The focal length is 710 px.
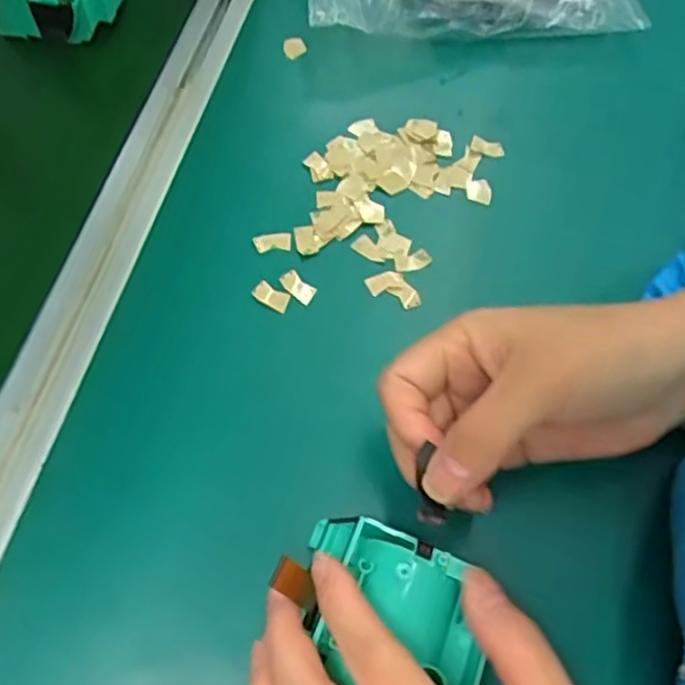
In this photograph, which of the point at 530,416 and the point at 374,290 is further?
the point at 374,290

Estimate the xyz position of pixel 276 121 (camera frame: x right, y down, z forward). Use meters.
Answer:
(-0.041, -0.137, 0.432)

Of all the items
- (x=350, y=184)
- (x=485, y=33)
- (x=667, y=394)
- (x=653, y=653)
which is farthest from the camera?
(x=485, y=33)

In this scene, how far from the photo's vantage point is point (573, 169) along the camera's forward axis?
0.435 m

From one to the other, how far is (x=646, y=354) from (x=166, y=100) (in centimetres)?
31.9

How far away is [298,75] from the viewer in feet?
1.457

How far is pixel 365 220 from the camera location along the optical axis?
0.402 m

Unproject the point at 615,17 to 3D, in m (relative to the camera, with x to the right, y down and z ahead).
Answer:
(0.173, -0.206, 0.446)

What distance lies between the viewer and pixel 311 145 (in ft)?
1.392

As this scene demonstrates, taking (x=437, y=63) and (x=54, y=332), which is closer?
(x=54, y=332)

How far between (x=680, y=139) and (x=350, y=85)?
200mm

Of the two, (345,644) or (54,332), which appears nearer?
(345,644)

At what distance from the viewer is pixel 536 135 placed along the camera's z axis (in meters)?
0.438

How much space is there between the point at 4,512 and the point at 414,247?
247mm

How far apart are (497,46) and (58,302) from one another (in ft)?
1.040

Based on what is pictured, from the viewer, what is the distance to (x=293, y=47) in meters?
0.450

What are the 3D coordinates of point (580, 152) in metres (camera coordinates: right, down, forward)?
(0.145, -0.116, 0.435)

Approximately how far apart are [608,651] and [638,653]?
1.3cm

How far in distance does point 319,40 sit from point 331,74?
0.025 m

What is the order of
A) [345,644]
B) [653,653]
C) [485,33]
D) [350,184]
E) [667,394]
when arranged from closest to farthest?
[345,644]
[667,394]
[653,653]
[350,184]
[485,33]

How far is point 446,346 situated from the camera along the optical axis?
0.303m

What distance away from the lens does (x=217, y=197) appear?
1.309ft

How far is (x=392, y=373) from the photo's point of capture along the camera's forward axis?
305mm
